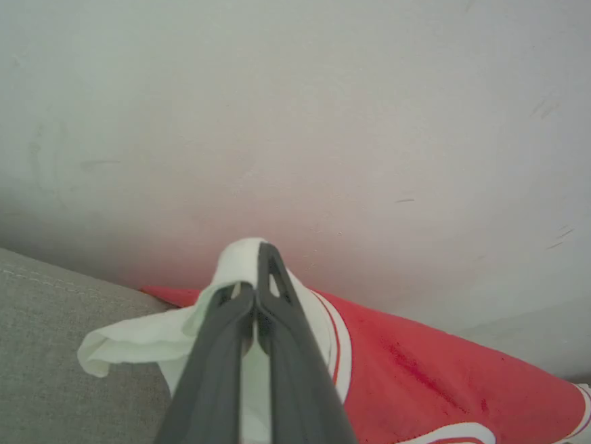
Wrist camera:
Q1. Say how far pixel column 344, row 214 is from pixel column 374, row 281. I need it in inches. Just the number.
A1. 4.5

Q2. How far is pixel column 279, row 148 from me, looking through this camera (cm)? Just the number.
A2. 21.6

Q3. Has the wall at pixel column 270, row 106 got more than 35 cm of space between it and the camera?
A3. no

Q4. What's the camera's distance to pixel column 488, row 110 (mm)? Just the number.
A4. 196

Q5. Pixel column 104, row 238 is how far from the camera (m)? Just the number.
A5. 0.294

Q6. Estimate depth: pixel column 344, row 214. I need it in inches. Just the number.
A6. 10.6

